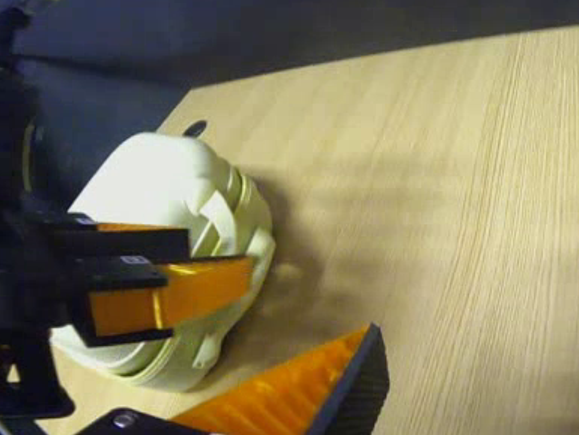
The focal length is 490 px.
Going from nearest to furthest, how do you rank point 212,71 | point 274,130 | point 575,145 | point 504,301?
point 504,301 < point 575,145 < point 274,130 < point 212,71

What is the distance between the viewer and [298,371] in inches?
5.42

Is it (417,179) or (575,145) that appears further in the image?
(417,179)

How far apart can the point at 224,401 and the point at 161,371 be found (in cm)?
31.4

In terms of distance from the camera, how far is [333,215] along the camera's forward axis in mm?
497

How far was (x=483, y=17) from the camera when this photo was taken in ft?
1.629

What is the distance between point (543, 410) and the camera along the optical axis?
267mm

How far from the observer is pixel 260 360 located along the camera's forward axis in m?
0.436

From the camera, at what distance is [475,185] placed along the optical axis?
41.1 cm

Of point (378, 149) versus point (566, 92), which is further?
point (378, 149)

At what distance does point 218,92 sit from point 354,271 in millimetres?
558

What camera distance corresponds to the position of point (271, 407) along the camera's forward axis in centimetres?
11.9

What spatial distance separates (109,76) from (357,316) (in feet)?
2.519

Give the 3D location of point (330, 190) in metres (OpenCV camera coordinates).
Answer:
(0.044, -0.033, 0.525)

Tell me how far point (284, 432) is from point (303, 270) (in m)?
0.368

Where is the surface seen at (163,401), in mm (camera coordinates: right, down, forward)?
(-149, 214, 462)

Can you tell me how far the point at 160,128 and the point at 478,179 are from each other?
2.281ft

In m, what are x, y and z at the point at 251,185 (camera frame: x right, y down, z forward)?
(-0.038, -0.034, 0.489)

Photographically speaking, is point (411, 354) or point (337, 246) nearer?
point (411, 354)

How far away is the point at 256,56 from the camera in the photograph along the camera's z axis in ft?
2.445

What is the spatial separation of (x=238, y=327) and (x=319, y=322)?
0.098 metres

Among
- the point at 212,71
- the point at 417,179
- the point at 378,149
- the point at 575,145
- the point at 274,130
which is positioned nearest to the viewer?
the point at 575,145

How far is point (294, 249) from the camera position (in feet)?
1.636
